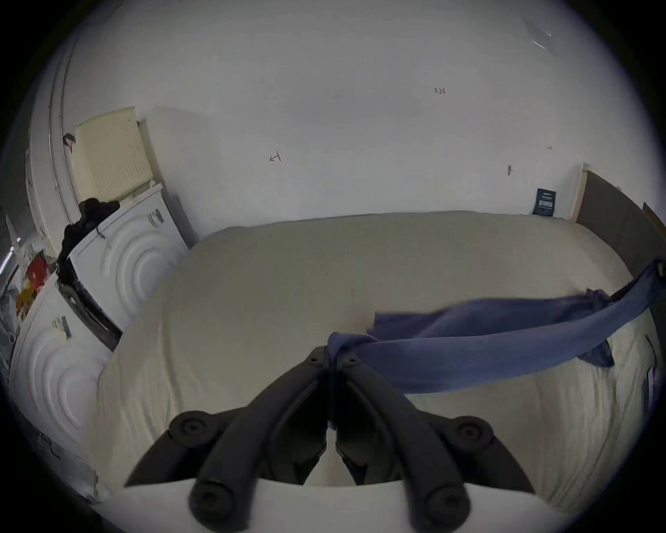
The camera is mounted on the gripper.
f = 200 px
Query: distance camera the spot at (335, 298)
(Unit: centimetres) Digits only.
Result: 40.8
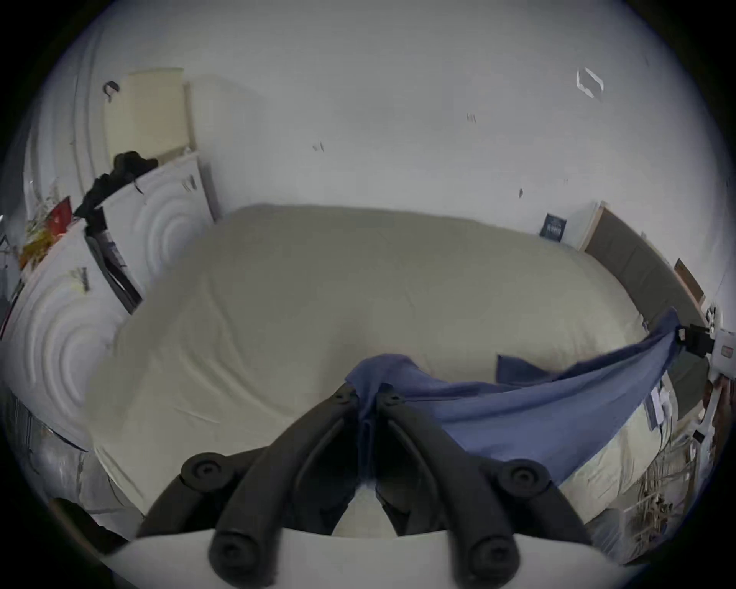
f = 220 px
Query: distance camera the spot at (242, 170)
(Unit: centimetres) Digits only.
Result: 86.7
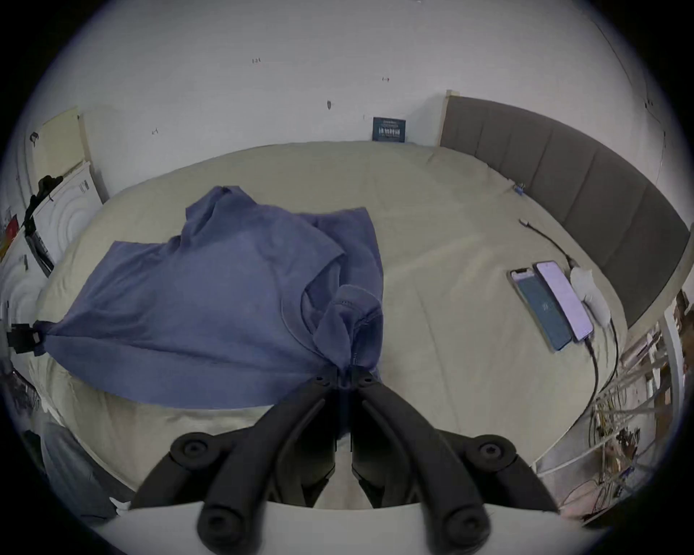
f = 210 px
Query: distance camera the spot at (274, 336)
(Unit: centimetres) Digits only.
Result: 16.5
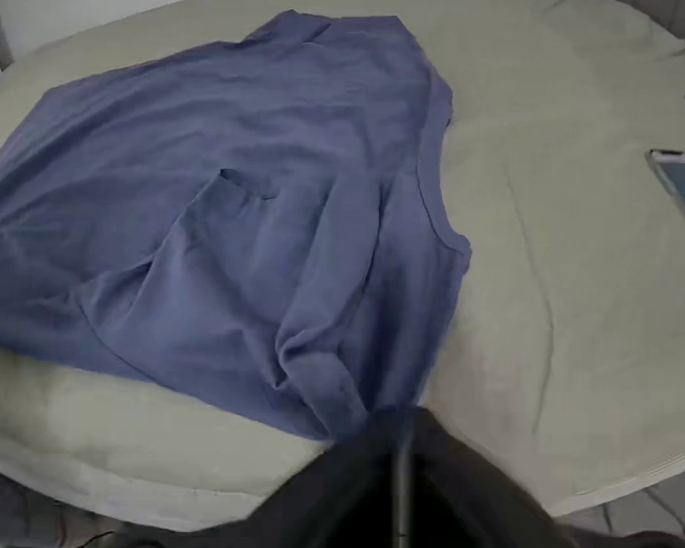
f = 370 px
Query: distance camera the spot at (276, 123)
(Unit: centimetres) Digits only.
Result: 31.3
